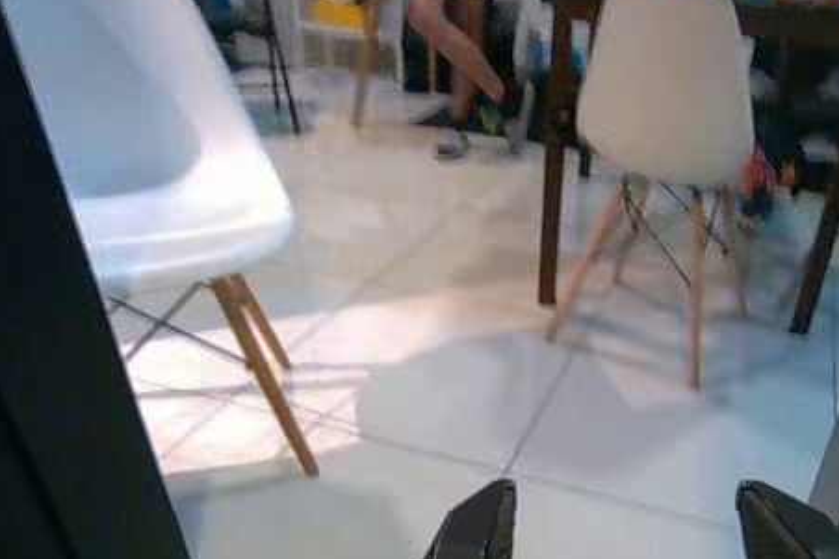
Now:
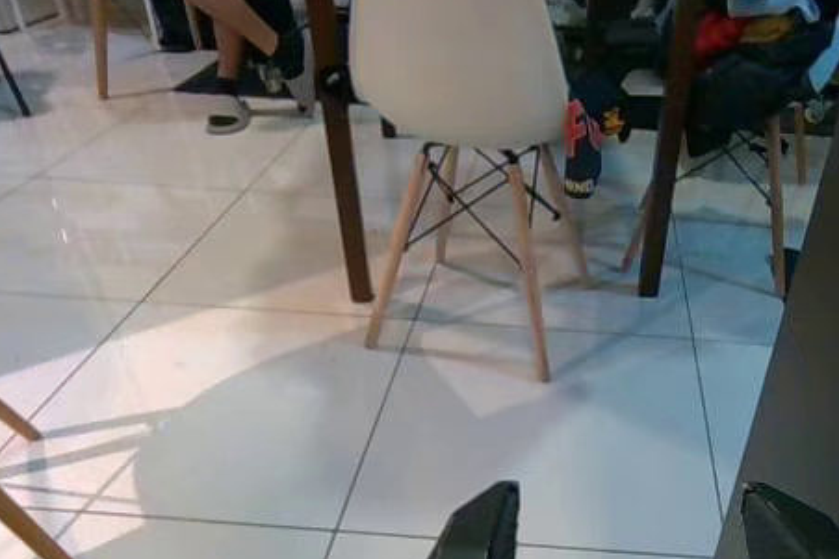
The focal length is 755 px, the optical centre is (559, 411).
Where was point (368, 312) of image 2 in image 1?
[550, 313]
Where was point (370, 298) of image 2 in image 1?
[553, 302]
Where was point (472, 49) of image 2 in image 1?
[677, 100]
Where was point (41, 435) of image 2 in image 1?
[291, 365]
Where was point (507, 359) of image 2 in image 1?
[663, 367]
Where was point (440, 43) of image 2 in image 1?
[652, 94]
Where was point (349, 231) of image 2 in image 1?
[546, 243]
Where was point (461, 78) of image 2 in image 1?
[664, 124]
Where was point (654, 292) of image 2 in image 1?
[804, 330]
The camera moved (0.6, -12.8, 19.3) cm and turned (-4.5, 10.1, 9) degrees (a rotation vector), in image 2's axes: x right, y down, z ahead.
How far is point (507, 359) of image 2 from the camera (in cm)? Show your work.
Match in image 1: (663, 367)
Lens distortion: small
With the camera's turn undone = (663, 367) rotated by (4.5, -10.1, -9) degrees = (517, 302)
Shift in y = 302 - 359 = -57 px
Pixels from centre = 302 - 411 = -109 px
Depth = (focal length * move down - pixels from centre * move ahead) / shift = (755 * (-12.8) - (-109) * 19.3) / (-57) = (-9664 - (-2103.7)) / (-57) = -7560.3 / (-57) = 132.6 cm
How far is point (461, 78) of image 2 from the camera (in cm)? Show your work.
Match in image 1: (664, 124)
Lens distortion: small
With the camera's turn undone = (664, 124) rotated by (4.5, -10.1, -9) degrees = (480, 52)
Shift in y = 52 - 78 = -26 px
Pixels from centre = 52 - 411 = -359 px
Depth = (focal length * move down - pixels from centre * move ahead) / shift = (755 * (-12.8) - (-359) * 19.3) / (-26) = (-9664 - (-6928.7)) / (-26) = -2735.3 / (-26) = 105.2 cm
